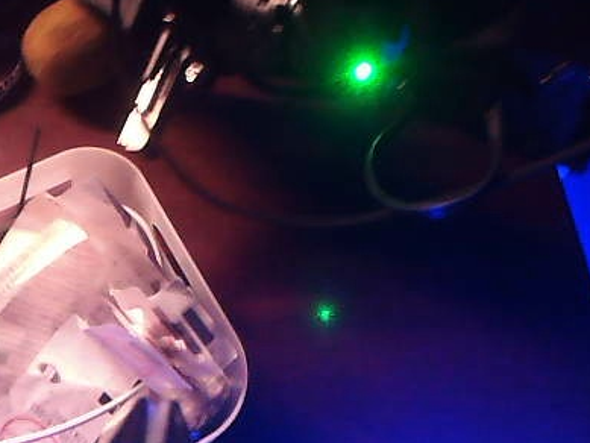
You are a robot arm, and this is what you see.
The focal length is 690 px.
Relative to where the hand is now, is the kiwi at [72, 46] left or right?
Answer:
The lateral correction needed for the kiwi at [72, 46] is to the left.
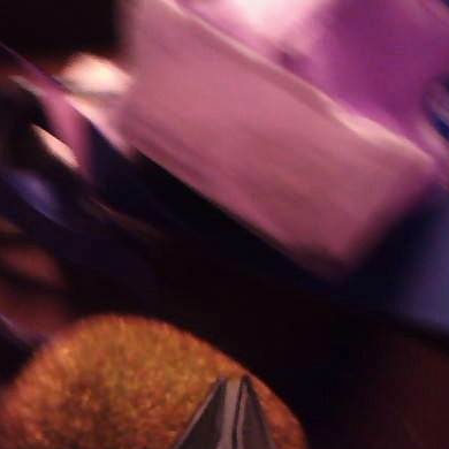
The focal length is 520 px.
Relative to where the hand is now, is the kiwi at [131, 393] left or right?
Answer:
The lateral correction needed for the kiwi at [131, 393] is to the left.
